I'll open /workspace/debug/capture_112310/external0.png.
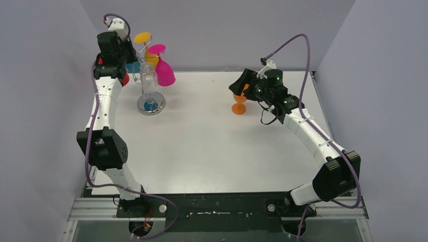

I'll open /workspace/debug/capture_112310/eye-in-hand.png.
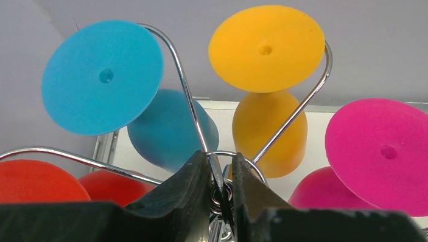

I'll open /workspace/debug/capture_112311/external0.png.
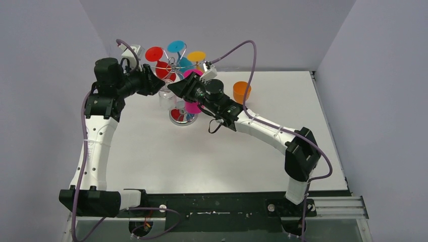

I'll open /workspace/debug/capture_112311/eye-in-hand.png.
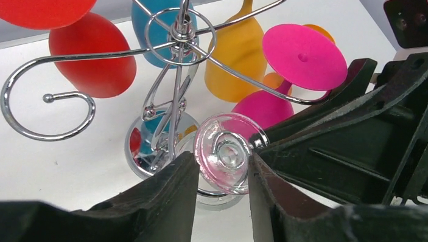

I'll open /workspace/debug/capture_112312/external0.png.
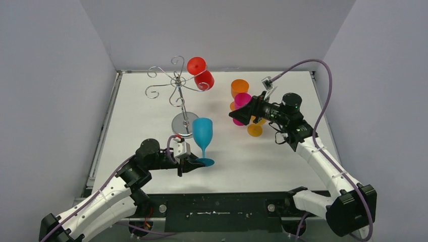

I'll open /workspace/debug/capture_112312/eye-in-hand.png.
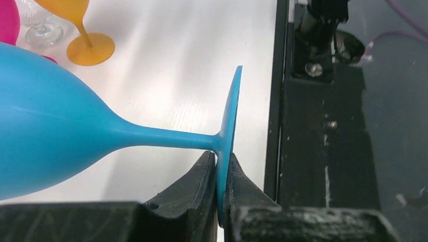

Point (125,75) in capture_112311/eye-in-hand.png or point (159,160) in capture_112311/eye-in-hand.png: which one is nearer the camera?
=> point (125,75) in capture_112311/eye-in-hand.png
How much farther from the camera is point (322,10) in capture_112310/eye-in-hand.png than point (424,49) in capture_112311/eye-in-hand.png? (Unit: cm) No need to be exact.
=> 17 cm
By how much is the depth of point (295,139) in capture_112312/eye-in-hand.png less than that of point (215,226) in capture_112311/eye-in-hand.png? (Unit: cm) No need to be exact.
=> 10 cm
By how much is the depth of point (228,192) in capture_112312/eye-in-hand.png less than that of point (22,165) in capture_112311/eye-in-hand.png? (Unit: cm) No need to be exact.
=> 36 cm
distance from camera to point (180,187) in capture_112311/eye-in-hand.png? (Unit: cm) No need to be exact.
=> ~10 cm
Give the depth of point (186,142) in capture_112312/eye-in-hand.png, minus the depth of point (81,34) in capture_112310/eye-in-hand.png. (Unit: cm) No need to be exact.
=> -4 cm
